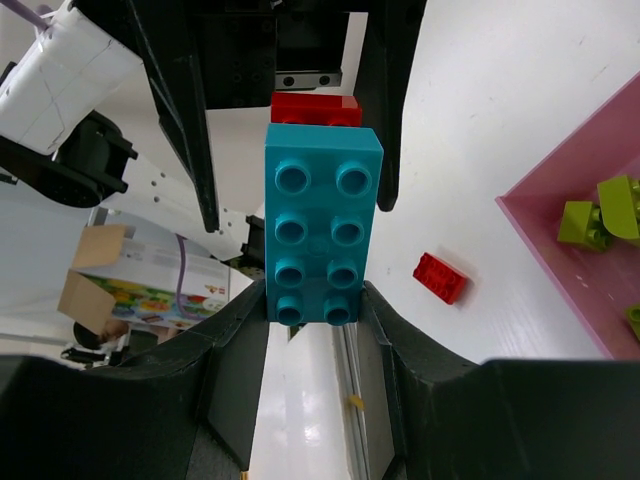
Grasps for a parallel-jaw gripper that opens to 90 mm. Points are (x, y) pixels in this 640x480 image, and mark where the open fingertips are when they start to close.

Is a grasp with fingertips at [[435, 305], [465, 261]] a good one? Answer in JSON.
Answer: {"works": true}

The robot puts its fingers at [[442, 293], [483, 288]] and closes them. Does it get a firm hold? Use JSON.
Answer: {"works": false, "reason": "finger_hits_object"}

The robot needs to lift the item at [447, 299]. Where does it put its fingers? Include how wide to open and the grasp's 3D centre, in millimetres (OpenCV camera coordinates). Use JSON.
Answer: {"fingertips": [[431, 300], [456, 256]], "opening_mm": 54, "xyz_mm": [122, 44, 416]}

